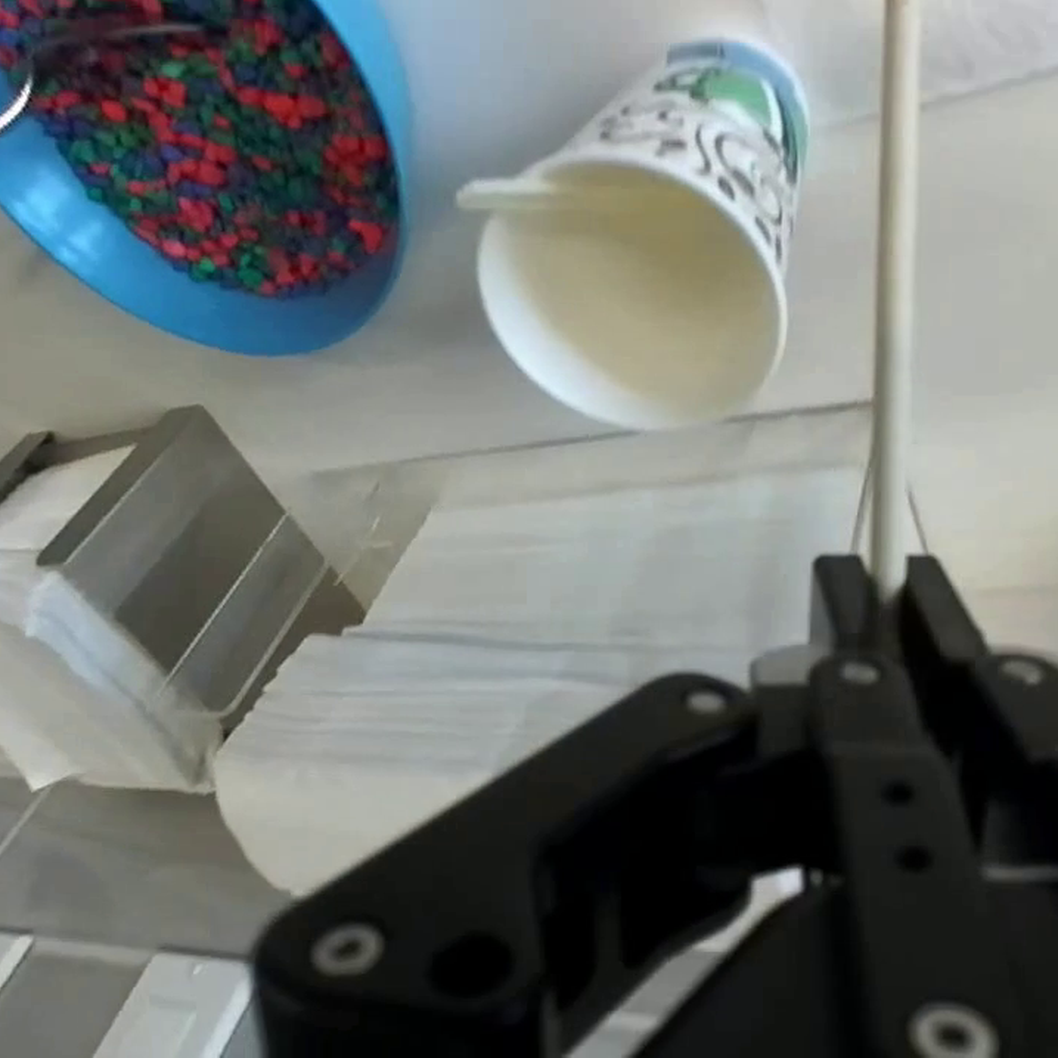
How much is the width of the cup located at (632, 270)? 8.0 cm
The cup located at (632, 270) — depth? 33.1 cm
